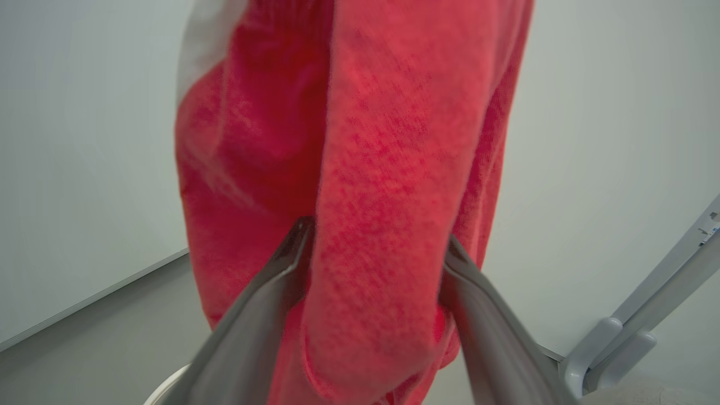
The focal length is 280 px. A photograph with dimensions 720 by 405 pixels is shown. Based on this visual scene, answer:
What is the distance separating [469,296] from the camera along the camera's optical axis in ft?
0.244

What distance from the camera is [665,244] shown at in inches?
18.47

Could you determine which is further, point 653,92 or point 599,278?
point 599,278

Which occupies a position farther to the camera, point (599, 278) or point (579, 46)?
point (599, 278)

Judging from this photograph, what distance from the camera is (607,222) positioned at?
1.643ft

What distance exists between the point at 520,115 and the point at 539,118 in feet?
0.106

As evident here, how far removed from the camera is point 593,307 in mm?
559

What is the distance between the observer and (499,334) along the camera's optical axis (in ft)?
0.207

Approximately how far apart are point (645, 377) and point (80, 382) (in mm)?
1113

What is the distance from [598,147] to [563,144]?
0.176 feet

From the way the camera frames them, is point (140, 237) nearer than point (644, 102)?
No

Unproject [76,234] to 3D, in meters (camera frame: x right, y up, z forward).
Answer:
(-0.510, -0.061, 0.474)

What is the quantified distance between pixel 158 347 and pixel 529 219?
80.9cm

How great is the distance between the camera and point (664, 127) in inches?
16.49

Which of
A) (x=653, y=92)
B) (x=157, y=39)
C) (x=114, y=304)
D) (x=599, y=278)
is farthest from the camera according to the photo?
(x=114, y=304)

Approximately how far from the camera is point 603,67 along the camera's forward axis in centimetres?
42.8

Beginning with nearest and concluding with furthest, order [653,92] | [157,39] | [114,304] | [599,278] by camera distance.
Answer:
[653,92] < [157,39] < [599,278] < [114,304]

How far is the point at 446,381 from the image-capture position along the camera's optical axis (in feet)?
1.988

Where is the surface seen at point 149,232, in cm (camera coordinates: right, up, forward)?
(-46.1, -6.9, 59.5)

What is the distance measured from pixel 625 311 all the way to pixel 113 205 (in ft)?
3.373

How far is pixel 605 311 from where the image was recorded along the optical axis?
550 mm

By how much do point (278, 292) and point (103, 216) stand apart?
62.6cm

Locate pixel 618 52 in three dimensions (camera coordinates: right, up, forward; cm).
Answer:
(40.7, 23.5, 41.3)
